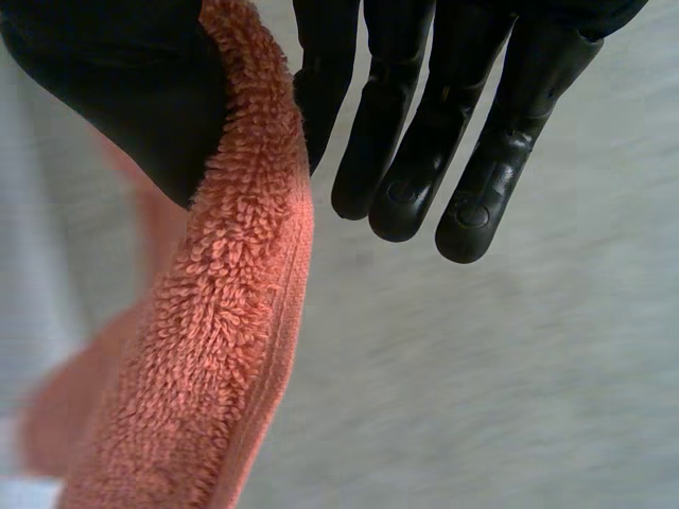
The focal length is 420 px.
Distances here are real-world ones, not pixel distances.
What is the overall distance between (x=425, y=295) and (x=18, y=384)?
467 mm

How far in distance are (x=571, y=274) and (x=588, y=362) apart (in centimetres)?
11.6

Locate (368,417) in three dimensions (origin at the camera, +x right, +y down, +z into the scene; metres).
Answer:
(0.042, 0.215, 0.539)

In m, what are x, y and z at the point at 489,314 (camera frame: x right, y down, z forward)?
(0.203, 0.084, 0.552)

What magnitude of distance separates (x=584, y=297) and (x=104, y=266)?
64.8cm

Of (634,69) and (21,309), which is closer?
(21,309)

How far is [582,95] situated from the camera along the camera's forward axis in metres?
0.586

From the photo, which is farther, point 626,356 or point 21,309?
point 626,356

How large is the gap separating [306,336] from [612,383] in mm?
404

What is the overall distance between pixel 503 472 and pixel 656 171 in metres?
0.456

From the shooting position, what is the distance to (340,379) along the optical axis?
1.790 ft

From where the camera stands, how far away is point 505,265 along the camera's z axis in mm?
560

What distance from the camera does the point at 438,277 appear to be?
1.834ft

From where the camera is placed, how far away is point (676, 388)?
21.07 inches

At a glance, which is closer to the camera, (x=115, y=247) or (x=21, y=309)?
(x=21, y=309)

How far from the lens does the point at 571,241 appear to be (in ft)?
1.844

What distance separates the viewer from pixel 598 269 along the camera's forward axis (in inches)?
21.91

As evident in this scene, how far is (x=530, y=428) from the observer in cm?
53.3

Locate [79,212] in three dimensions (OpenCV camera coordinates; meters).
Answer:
(-0.357, -0.054, 0.577)

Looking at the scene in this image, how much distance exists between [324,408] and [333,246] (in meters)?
0.213

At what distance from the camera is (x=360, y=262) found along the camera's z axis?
56.3cm
